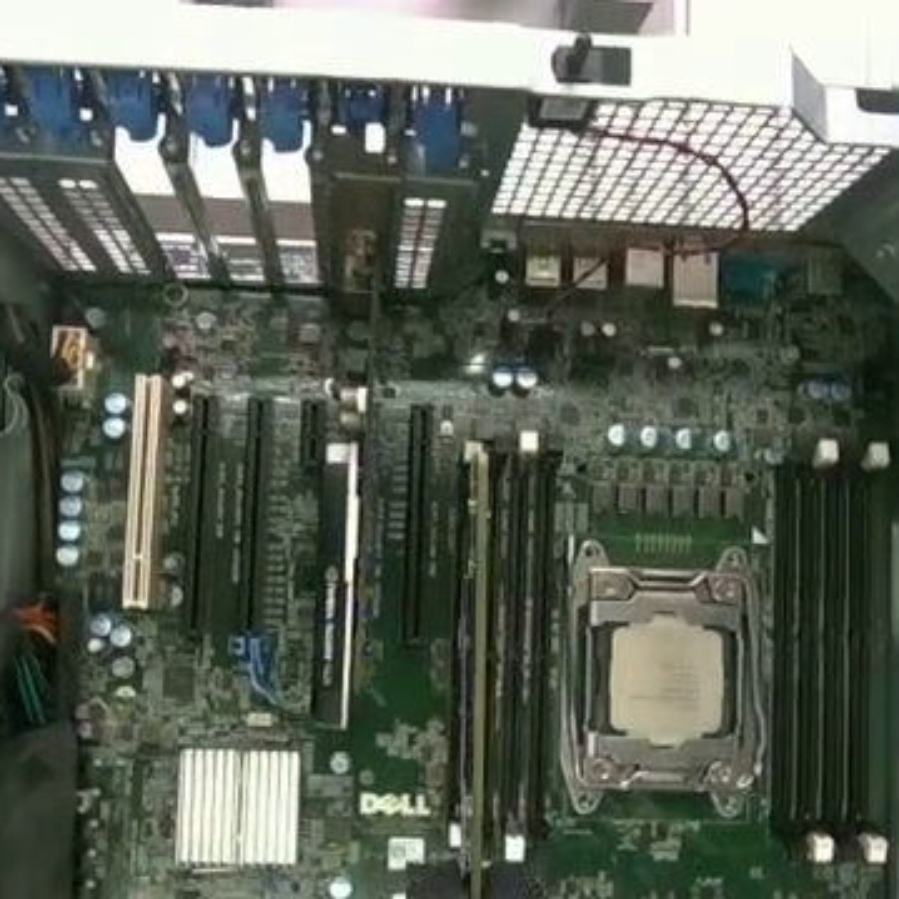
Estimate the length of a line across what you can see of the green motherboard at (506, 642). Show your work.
Actual size ≈ 26.7 cm
Edge pixels: (83, 658), (786, 633)
Size in the image = √((786 - 83)² + (658 - 633)²) = 703 px
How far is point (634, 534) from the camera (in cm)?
38.3
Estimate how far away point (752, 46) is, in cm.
24.0
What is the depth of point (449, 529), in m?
0.379
